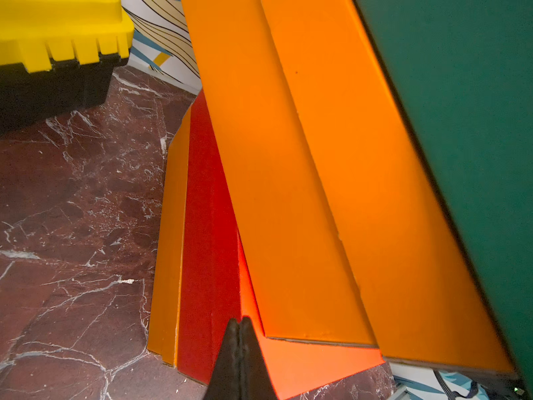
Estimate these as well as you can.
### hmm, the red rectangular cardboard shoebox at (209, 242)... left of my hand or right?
Should be left.

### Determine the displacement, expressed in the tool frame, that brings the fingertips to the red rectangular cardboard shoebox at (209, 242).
Shift 27 mm left, 39 mm down and 106 mm forward.

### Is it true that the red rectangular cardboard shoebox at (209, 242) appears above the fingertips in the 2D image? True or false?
True.

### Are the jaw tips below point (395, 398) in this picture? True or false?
False.

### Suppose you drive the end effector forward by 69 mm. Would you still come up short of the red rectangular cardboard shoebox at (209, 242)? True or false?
true

